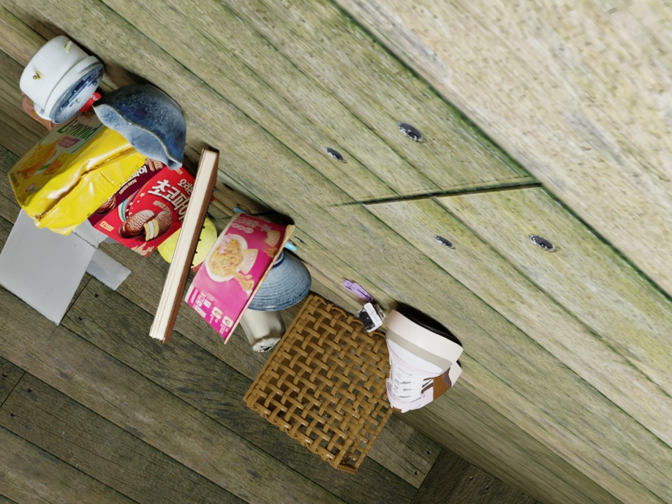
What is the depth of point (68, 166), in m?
0.816
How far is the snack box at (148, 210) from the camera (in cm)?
91.0
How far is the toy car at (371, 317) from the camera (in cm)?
102.1
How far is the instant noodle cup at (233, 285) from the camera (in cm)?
87.4
